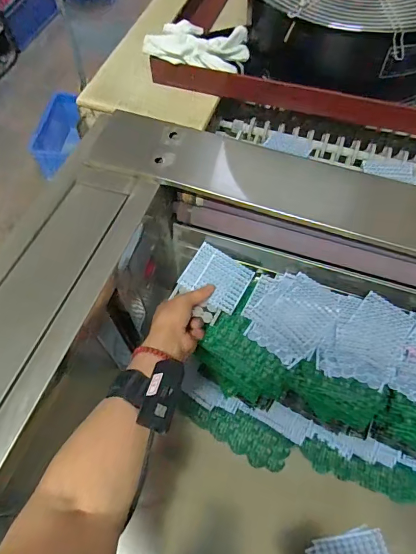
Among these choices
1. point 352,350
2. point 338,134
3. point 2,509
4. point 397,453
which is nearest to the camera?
point 2,509

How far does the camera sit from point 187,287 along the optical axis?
572 millimetres

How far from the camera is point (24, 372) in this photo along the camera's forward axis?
1.264 feet

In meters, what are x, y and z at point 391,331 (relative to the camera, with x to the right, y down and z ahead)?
(0.239, 0.071, 0.511)

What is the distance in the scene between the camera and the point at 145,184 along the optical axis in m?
0.50

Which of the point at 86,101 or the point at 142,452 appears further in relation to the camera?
the point at 86,101

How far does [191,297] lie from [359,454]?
342 mm

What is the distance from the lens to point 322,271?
1.880 ft

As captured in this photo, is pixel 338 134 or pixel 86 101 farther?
pixel 338 134

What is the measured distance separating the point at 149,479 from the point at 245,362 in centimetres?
38.2

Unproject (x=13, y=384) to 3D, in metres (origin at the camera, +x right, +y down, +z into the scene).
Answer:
(-0.189, 0.105, 0.381)

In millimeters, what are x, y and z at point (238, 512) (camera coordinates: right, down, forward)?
(79, 620, 1032)

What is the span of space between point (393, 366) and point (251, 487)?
69.7 cm

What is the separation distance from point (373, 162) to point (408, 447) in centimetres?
41.7

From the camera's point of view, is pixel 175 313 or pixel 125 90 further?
pixel 125 90

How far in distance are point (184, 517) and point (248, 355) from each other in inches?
28.53

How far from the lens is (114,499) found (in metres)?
0.35

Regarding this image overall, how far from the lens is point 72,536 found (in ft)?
1.02

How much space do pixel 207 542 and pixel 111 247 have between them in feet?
3.03

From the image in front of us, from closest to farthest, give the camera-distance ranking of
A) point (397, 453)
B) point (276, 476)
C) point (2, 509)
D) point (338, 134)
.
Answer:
point (2, 509)
point (397, 453)
point (338, 134)
point (276, 476)

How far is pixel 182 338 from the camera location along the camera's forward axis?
50.6 centimetres

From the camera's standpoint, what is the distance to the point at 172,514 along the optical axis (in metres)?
1.04

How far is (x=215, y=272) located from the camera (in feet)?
1.90
